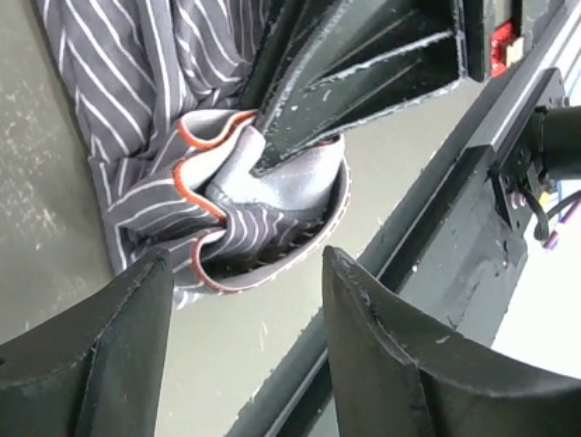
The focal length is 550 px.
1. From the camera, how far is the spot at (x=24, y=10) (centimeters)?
approx. 15.3 cm
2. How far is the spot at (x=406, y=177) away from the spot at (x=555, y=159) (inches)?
approx. 7.9 in
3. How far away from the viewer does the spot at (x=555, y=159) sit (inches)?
approx. 18.4 in
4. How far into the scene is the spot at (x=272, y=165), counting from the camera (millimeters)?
approx. 187 mm
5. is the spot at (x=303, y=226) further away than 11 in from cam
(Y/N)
N
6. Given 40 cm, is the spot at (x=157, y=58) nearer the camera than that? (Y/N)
Y
